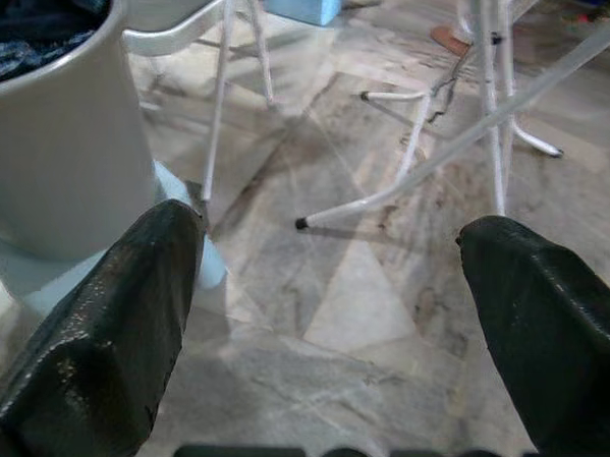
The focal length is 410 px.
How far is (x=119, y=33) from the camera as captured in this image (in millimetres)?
452

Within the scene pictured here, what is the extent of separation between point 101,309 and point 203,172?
108.0cm

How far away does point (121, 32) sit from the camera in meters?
0.46

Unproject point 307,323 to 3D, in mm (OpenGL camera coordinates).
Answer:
(5, -197, -870)

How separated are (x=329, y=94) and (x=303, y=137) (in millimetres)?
228

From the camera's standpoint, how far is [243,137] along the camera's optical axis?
1.19 meters

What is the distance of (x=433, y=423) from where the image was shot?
76.7 centimetres

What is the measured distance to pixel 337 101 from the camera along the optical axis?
1311mm

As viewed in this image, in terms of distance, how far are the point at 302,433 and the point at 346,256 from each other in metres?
0.39

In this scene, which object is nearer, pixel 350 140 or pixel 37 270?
pixel 37 270

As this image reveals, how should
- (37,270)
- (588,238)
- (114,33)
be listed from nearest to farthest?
1. (114,33)
2. (37,270)
3. (588,238)

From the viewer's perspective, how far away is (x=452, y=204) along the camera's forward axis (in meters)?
1.07

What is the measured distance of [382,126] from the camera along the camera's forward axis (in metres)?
1.24

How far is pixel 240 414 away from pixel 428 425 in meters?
0.34

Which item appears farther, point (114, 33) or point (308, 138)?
point (308, 138)

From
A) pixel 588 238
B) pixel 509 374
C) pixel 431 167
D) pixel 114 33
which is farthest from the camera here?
pixel 588 238

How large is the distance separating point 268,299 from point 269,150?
463mm

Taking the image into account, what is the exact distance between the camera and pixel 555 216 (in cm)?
104.7

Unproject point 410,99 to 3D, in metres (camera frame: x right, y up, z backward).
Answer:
(0.340, 0.415, -1.322)

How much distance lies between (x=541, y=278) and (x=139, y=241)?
71mm

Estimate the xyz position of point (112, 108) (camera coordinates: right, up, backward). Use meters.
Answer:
(-0.228, 0.143, -0.486)

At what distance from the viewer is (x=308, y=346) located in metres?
0.84

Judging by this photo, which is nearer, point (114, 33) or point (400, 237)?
point (114, 33)
